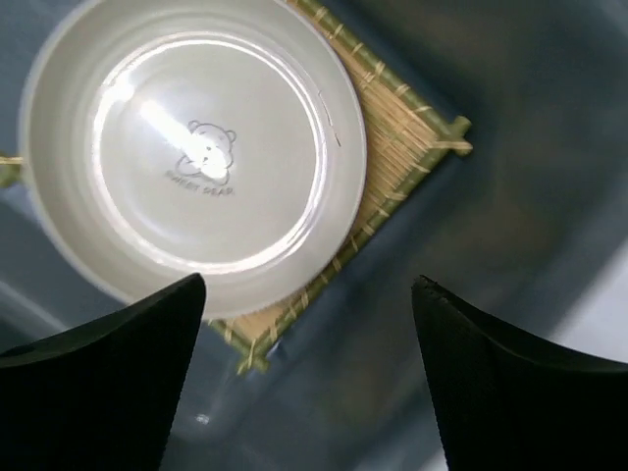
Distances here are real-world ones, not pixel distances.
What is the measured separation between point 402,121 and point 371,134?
0.02m

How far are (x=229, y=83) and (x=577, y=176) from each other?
196 millimetres

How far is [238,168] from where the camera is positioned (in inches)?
9.91

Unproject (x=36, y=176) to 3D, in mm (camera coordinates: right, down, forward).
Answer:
(-170, -34, 226)

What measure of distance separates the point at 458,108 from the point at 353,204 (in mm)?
87

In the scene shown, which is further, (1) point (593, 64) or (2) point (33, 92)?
(2) point (33, 92)

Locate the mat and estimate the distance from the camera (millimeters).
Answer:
[402,167], 258 millimeters

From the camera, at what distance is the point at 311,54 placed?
0.744ft

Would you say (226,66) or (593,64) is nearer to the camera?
(593,64)

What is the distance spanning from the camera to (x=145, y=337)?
0.326 feet

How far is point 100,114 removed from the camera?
238mm

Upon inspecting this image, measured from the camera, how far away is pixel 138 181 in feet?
0.82

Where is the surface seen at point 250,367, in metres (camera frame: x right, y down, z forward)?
(-0.050, 0.094, 0.267)

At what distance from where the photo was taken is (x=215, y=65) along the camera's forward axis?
0.776 feet

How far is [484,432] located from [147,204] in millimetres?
236

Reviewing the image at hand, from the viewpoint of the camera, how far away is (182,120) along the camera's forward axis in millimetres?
245

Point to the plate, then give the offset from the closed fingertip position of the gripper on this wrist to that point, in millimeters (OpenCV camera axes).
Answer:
(191, 147), offset (-79, -74, 100)

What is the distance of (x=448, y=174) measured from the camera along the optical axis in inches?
10.05

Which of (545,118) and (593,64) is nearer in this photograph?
(593,64)

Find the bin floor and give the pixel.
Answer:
(491,226)
